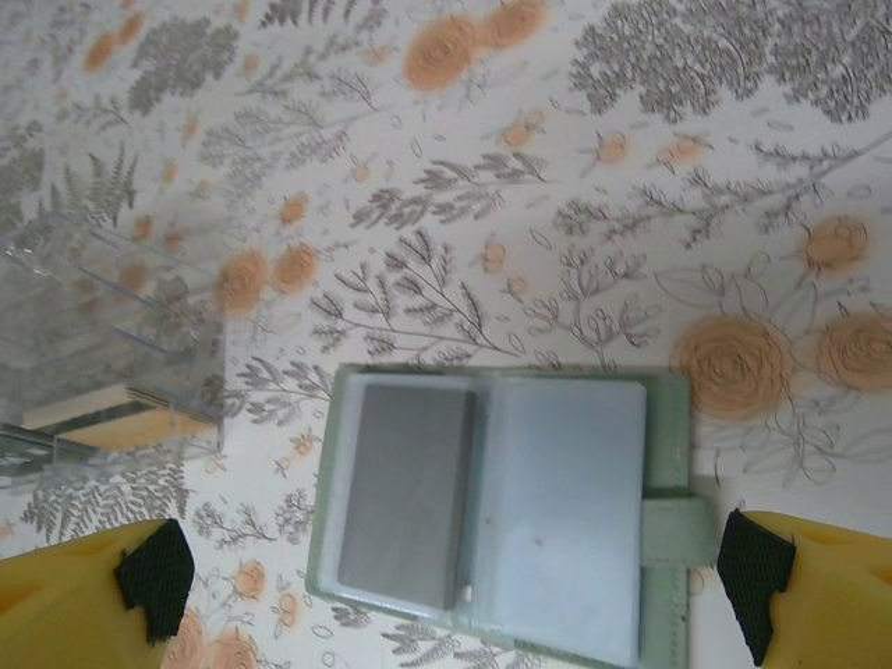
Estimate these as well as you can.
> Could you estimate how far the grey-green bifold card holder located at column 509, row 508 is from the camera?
Relative to the camera, the grey-green bifold card holder located at column 509, row 508 sits at a depth of 20.8 centimetres.
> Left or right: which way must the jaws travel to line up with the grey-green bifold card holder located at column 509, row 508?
To line up with the grey-green bifold card holder located at column 509, row 508, the gripper must shift right.
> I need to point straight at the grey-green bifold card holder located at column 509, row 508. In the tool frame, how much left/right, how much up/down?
To center the grey-green bifold card holder located at column 509, row 508 on the tool axis, the gripper moves 2.2 centimetres to the right and 7.7 centimetres down.
